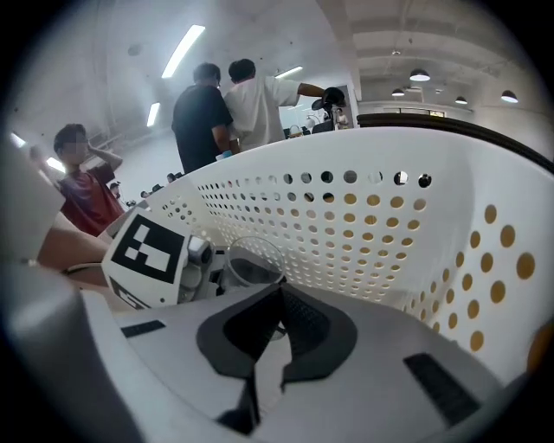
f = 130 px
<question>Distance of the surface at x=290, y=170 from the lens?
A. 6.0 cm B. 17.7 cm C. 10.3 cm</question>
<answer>C. 10.3 cm</answer>
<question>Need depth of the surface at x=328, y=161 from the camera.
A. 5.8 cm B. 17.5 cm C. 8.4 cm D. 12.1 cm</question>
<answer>C. 8.4 cm</answer>
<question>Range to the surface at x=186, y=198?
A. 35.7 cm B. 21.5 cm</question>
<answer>B. 21.5 cm</answer>
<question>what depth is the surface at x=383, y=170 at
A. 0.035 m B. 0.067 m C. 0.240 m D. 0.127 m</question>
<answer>B. 0.067 m</answer>
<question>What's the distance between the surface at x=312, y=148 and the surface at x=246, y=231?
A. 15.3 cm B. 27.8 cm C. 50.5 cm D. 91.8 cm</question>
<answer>A. 15.3 cm</answer>
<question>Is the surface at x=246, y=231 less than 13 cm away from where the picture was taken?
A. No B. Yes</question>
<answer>A. No</answer>
